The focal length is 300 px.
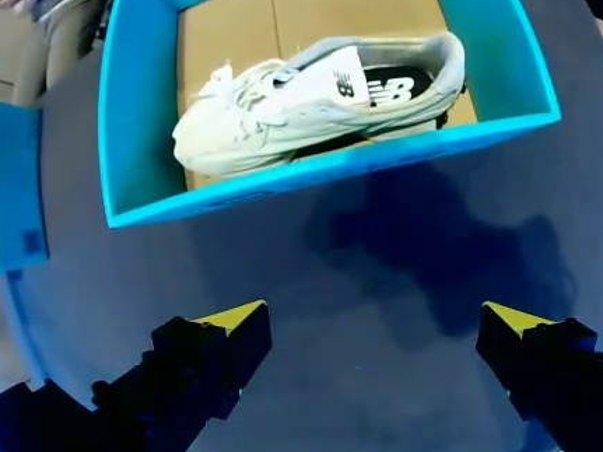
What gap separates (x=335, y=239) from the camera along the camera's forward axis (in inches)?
12.68

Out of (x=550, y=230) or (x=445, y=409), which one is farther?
(x=445, y=409)

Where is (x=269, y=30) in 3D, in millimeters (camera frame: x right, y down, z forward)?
(-54, -237, 307)

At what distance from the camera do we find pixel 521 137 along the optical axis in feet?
0.88

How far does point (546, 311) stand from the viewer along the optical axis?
0.28m

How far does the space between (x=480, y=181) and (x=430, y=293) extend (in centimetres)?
14.3

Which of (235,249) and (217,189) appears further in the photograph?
(235,249)

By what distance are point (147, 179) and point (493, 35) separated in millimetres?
364

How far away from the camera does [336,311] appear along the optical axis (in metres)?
0.33

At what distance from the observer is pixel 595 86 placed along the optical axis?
230 millimetres

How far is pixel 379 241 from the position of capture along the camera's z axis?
0.31 metres

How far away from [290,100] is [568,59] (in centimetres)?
40.4

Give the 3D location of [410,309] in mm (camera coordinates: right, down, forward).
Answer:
(122, 100, 316)

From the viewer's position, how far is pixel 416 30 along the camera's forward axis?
0.902 feet

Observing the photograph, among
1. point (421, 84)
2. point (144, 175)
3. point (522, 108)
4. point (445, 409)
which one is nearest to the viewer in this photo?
point (522, 108)

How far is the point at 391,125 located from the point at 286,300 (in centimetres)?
22.6

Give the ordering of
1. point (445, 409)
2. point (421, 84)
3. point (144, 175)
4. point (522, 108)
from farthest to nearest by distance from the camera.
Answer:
point (445, 409)
point (144, 175)
point (421, 84)
point (522, 108)

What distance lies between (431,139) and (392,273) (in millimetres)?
187

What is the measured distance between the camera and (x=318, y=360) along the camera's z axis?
34.3cm

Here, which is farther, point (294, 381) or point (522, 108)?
point (294, 381)

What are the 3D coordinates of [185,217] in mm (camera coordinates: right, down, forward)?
(-148, -8, 352)

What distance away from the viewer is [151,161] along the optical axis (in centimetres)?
28.2

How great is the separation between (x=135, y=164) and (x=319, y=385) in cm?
33.3
